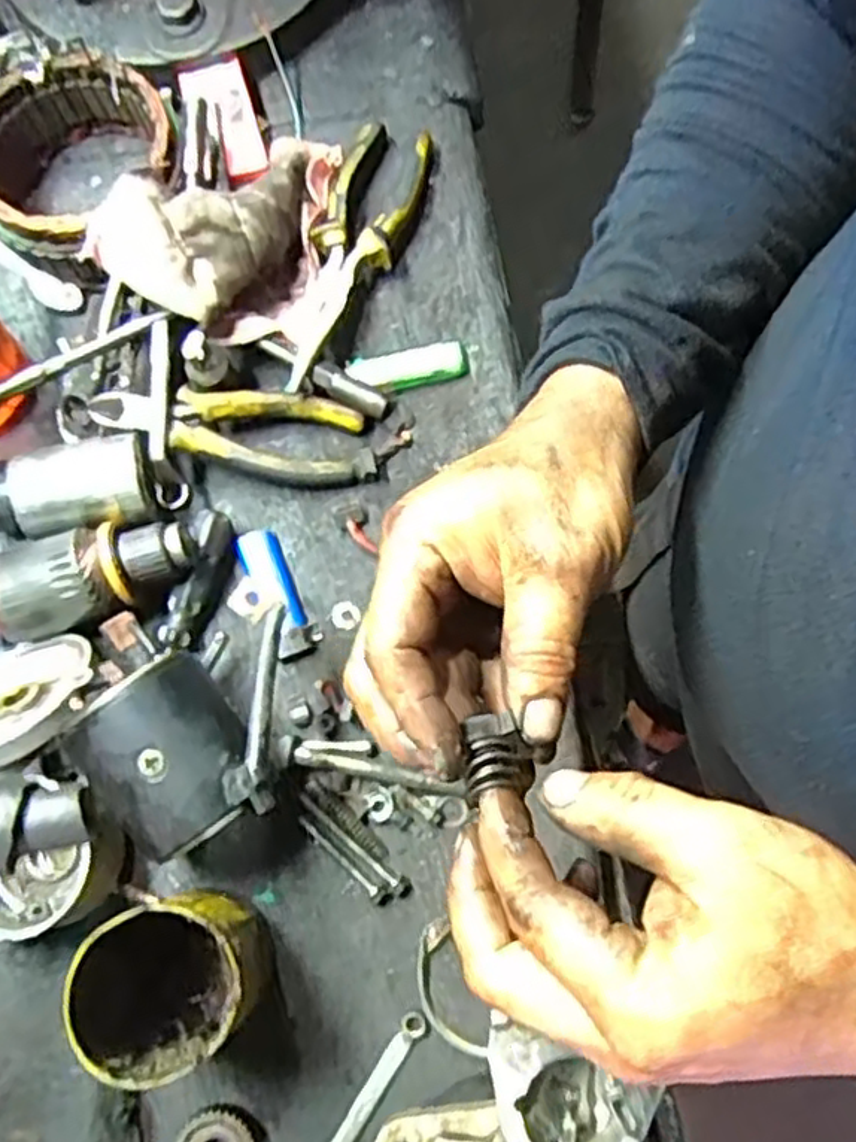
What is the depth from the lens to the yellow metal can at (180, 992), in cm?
45.6
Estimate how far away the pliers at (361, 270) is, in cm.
58.4
